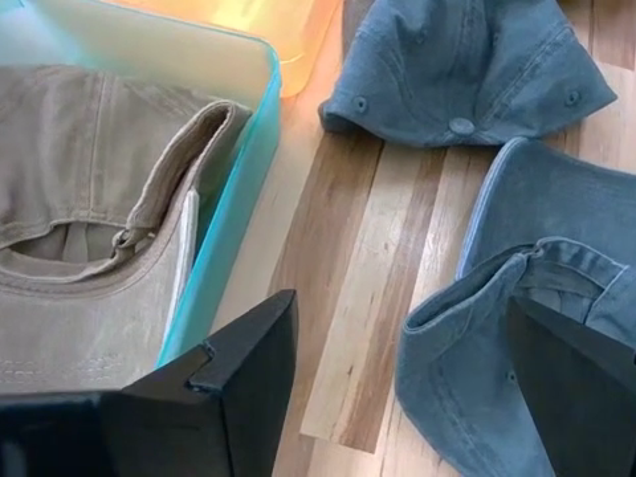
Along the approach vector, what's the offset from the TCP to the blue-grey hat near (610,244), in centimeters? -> 16.2 cm
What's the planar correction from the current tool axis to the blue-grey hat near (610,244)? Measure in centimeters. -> Right: 13.8 cm, down: 4.0 cm
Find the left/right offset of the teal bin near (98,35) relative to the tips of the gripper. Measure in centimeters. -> Left: 18.8 cm
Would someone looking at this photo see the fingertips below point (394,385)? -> No
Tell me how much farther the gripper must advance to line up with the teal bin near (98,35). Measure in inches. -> 7.9 in
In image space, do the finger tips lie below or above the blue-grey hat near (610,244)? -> Below
